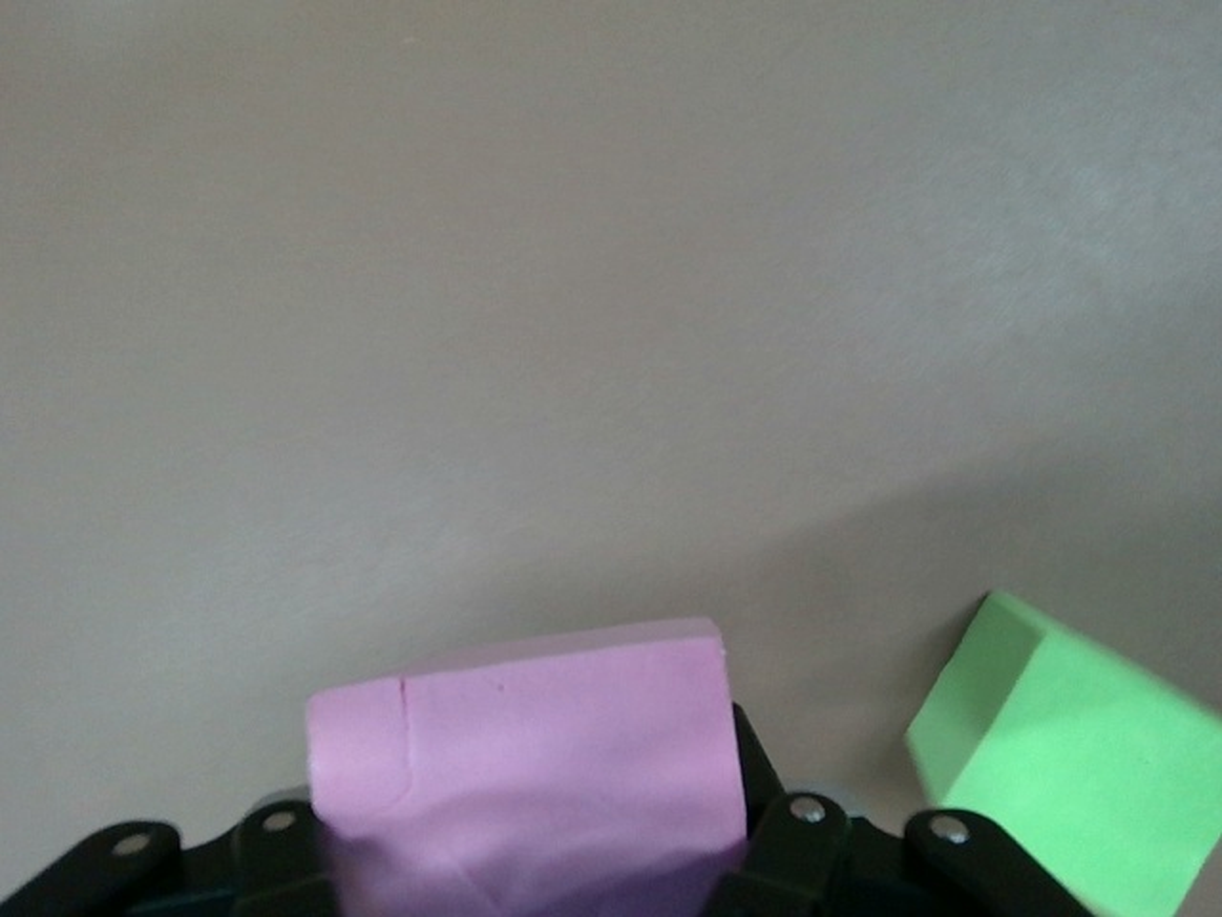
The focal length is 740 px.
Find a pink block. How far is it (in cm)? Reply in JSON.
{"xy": [554, 774], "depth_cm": 10.7}
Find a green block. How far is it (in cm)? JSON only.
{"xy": [1041, 730], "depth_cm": 20.1}
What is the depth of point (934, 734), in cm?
24.1
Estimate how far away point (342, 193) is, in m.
0.312
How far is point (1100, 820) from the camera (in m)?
0.198
